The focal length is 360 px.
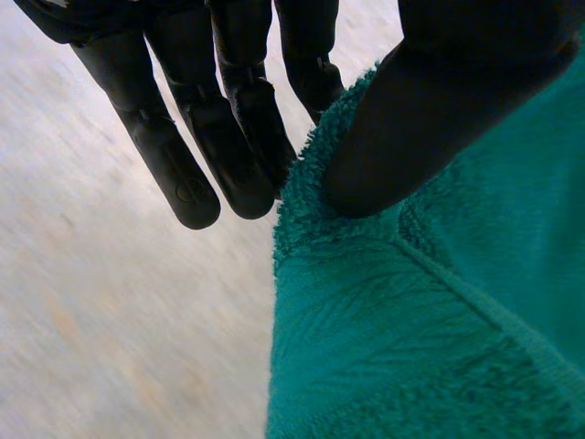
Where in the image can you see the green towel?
[430, 320]

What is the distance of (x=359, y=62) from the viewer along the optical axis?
0.545 m
